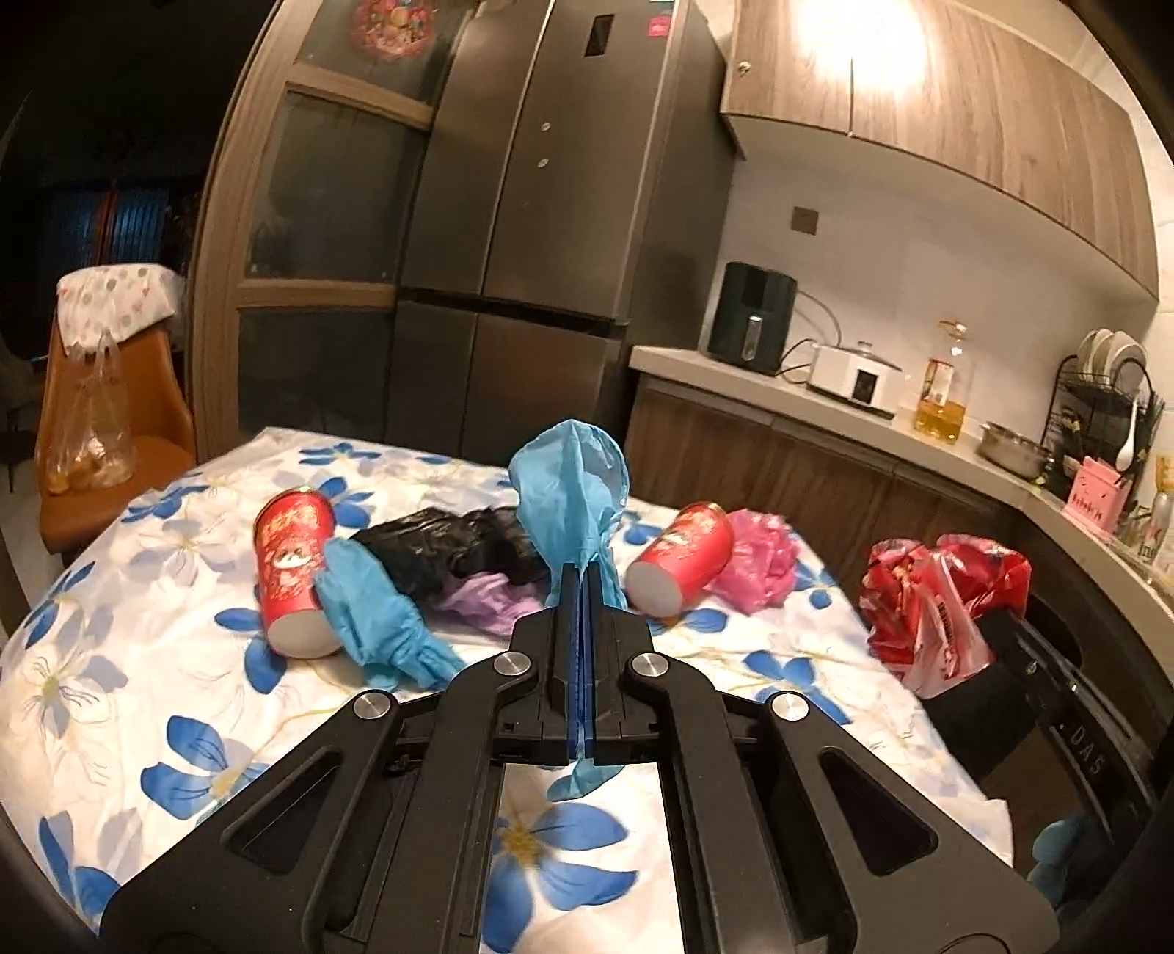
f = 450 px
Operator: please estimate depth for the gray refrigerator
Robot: Its depth is about 85.2 centimeters.
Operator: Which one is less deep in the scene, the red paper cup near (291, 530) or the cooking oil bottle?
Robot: The red paper cup is closer.
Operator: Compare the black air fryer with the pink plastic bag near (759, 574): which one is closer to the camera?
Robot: Should be the pink plastic bag.
